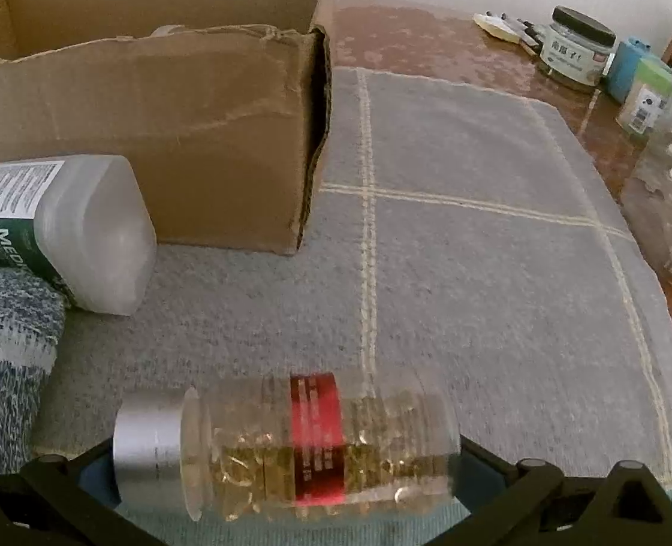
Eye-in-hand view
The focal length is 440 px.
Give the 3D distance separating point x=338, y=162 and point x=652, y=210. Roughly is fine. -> As the crow flies, point x=338, y=162 to point x=652, y=210 is 21 cm.
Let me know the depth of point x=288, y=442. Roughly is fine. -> Along the camera's viewing axis, point x=288, y=442 is 10 cm out.
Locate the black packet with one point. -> I don't see a black packet.
